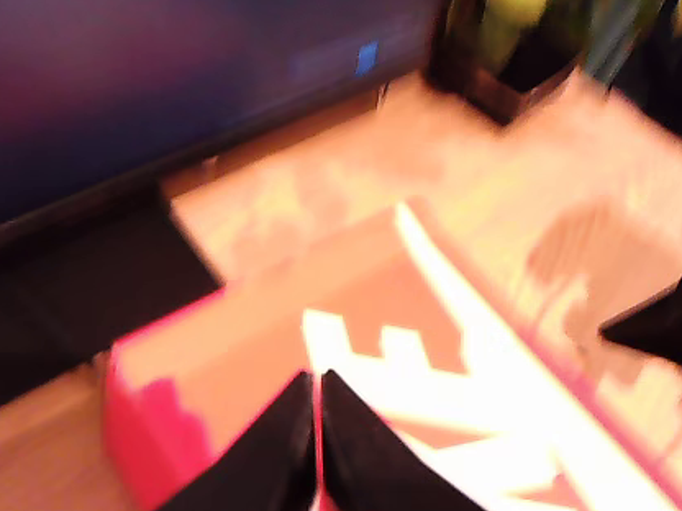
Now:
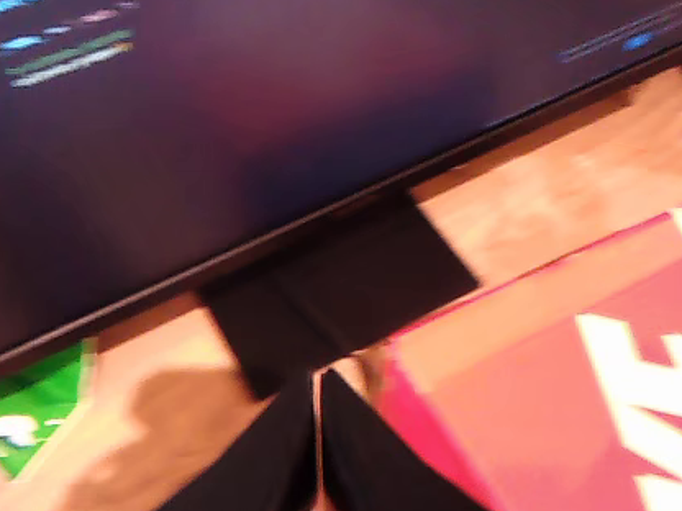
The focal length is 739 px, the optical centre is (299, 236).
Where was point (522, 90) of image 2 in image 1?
[253, 88]
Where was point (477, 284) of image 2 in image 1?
[220, 283]
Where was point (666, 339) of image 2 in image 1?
[377, 331]
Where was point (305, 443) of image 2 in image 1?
on the gripper
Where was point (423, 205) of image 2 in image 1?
[170, 204]
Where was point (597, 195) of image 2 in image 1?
[341, 195]
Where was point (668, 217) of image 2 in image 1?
[388, 212]
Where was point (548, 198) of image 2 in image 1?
[296, 198]
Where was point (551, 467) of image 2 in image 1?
hidden
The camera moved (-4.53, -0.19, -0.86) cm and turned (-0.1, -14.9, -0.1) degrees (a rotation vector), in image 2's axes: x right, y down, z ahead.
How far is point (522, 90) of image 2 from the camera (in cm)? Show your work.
Match in image 1: (253, 88)
Lens distortion: small
Without the rotation = (253, 88) rotated by (0.1, 14.9, 0.1) degrees = (447, 84)
Disparity in x = 447 - 522 = -75 px
Pixels from centre = 447 - 299 = 148 px
Depth = (focal length * move right - pixels from centre * move ahead) / disparity = (739 * (-4.53) - 148 * (-0.86)) / (-75) = (-3347.67 - (-127.28)) / (-75) = -3220.39 / (-75) = 42.9 cm
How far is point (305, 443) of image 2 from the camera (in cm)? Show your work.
Match in image 1: it moves with the camera, so can't triangulate
Depth by eye ≈ 10.7 cm
